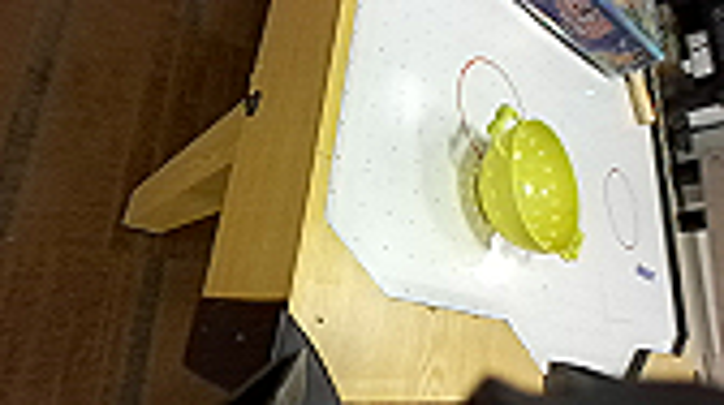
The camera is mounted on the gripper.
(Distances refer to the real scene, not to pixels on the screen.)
[request] Tell me how far it is between the point at <79, 174> and the point at <234, 36>.
[reply] Roughly 55.3 centimetres
[request] Can you tell how far the point at <79, 174> is from the camera?
[reply] Roughly 82.2 centimetres
[request] So is the point at <234, 36> further from the camera than 50 centimetres, would you say?
[reply] Yep
[request] What's the camera depth reading for the point at <480, 299>?
[reply] Roughly 34.1 centimetres
[request] How far back from the lens is the point at <428, 260>?
[reply] Roughly 30.9 centimetres
[request] Camera distance of the point at <588, 299>?
[reply] Roughly 47.8 centimetres
[request] Compare the point at <575, 36> with the point at <144, 342>: which one is closer to the camera?
[reply] The point at <575, 36>
